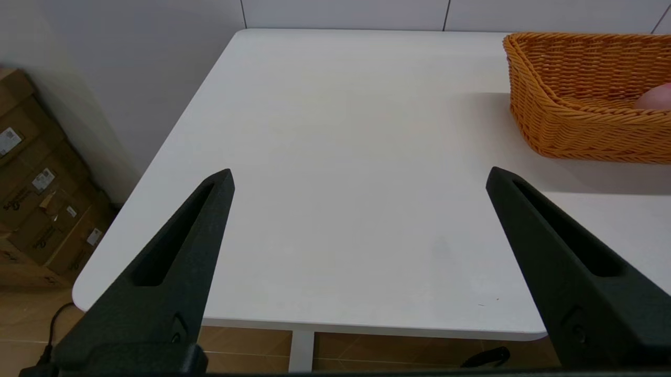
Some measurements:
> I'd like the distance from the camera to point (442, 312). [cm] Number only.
27.9
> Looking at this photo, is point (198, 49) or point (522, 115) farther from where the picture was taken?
point (198, 49)
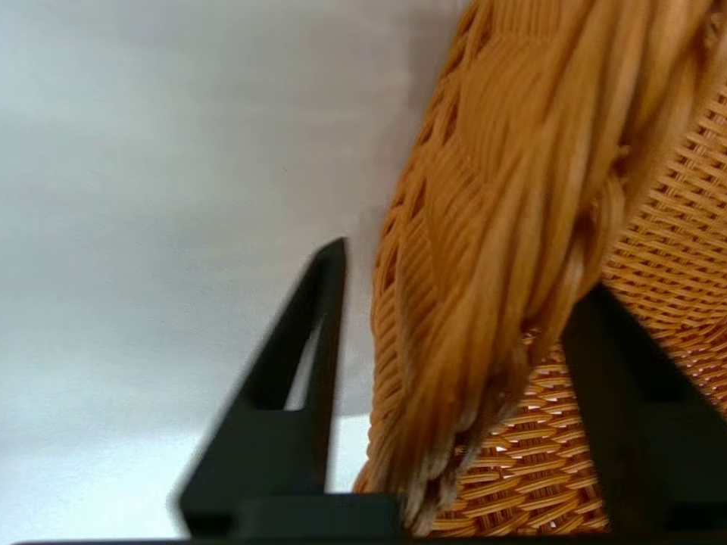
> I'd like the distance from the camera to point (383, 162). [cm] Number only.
14.3
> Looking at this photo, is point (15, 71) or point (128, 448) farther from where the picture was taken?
point (128, 448)
